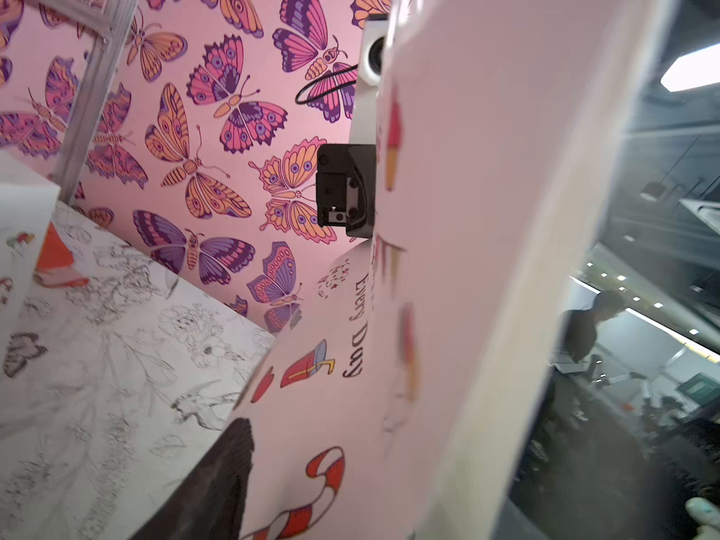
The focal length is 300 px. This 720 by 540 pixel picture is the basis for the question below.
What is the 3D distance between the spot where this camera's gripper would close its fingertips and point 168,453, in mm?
468

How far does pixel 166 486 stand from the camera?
15.43 inches

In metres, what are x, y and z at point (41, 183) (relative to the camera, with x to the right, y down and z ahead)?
(-0.332, -0.085, 0.292)

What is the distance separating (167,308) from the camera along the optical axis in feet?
2.070

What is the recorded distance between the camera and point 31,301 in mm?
465

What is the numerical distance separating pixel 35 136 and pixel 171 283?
1.285 ft

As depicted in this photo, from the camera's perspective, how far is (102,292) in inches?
22.07

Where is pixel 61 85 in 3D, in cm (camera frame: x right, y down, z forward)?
(-62.7, -36.4, 58.7)

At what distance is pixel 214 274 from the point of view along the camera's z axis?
0.771 metres

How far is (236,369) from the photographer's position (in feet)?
2.027

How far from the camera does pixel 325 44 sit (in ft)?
2.050

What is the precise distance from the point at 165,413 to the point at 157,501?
0.393ft

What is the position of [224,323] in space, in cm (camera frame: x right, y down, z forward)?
(-32.3, 11.9, 70.3)

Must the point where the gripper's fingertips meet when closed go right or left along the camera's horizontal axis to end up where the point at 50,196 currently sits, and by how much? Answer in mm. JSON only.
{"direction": "left", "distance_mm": 328}

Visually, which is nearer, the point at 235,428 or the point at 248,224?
the point at 235,428

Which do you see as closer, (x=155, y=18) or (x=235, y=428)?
(x=235, y=428)

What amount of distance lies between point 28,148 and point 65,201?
0.153 meters

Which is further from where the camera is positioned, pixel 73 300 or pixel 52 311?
pixel 73 300

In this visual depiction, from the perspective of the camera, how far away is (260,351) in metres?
0.704

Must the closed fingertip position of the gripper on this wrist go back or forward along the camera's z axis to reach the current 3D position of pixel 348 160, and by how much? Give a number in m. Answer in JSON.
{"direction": "forward", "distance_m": 0.128}

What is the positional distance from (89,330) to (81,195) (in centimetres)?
43.5

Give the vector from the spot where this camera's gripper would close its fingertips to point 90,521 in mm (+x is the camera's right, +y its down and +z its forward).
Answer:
(-295, 215, 227)

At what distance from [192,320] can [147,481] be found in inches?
12.70

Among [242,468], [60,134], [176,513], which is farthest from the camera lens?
[60,134]

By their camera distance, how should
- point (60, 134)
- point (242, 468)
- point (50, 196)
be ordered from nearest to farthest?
point (242, 468) < point (50, 196) < point (60, 134)

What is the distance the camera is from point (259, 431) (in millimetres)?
117

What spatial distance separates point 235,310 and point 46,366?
41.0 centimetres
